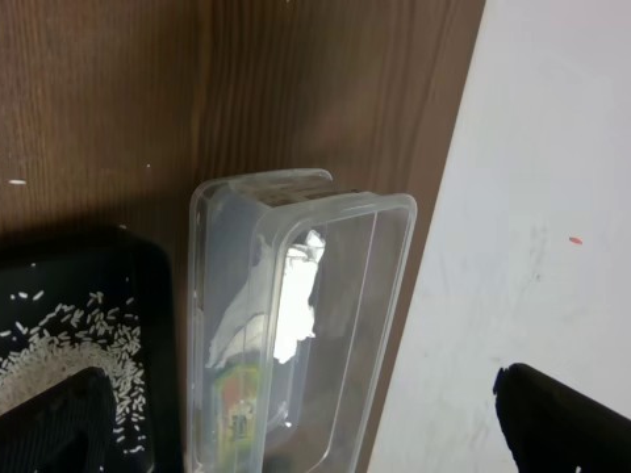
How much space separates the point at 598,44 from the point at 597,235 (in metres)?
0.19

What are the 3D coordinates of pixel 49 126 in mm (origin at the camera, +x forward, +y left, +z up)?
(230, 148, 61)

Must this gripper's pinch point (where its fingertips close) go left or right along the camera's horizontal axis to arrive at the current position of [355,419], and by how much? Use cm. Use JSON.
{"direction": "right", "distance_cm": 4.3}

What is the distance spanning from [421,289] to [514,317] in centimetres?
12.7

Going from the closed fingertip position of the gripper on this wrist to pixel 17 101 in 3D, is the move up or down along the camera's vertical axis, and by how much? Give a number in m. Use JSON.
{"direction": "up", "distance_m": 0.104}

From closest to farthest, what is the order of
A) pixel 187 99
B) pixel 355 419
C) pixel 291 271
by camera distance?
pixel 187 99 < pixel 291 271 < pixel 355 419

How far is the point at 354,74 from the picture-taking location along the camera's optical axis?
377 mm

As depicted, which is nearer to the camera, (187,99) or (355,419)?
(187,99)

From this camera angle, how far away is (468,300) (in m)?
0.55

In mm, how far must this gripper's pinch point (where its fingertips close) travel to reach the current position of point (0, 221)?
222

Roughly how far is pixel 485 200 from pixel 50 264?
451mm

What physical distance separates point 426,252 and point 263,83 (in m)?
0.35

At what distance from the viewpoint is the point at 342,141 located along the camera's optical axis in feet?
1.30

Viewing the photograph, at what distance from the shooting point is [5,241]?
0.770 ft

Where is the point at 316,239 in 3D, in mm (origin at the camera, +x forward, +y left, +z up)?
(363, 0, -3)

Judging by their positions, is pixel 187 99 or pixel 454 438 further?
pixel 454 438

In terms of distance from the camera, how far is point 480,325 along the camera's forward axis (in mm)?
546

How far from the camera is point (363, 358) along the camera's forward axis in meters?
0.40

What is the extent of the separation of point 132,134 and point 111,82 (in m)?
0.03

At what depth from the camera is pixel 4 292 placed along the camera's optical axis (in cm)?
24.2

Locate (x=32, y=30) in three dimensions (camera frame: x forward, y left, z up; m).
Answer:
(0.210, 0.144, 0.104)

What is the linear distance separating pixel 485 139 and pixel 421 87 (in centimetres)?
11.1

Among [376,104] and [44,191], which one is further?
[376,104]

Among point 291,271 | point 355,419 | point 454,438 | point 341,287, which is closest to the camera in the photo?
point 291,271

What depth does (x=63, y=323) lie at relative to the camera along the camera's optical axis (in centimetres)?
27.3

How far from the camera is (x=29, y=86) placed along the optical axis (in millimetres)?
218

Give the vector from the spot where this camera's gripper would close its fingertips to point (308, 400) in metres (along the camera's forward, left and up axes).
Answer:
(0.375, 0.004, -0.147)
